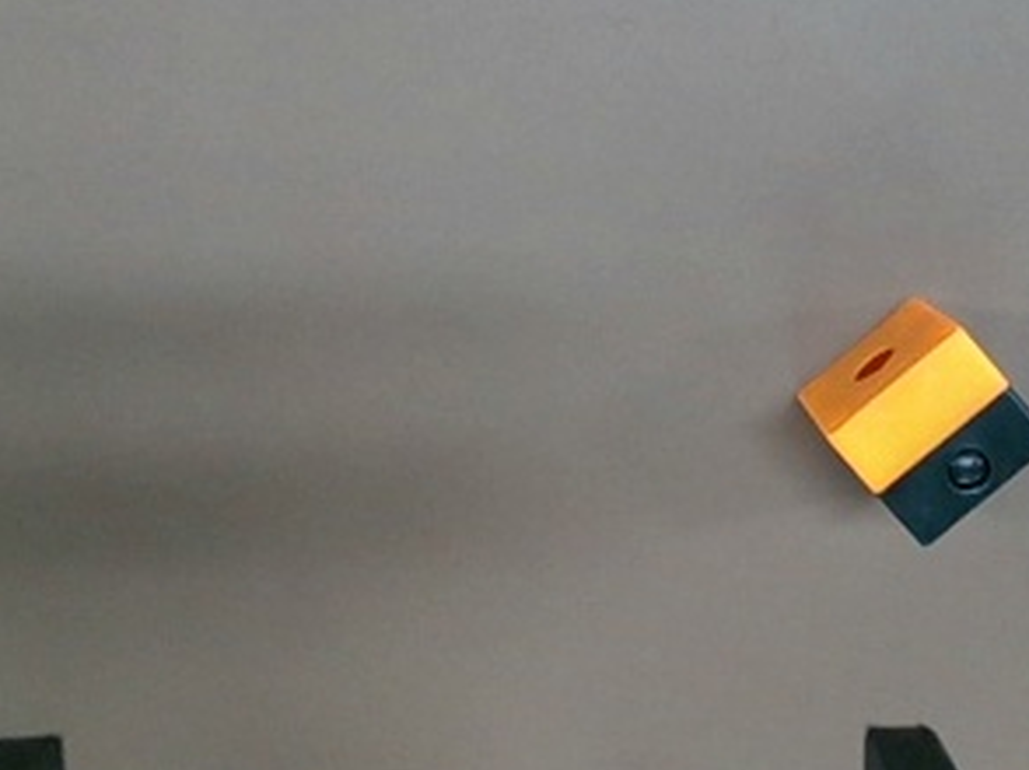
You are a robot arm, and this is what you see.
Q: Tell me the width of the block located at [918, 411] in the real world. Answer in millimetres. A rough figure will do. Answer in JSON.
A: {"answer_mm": 71}
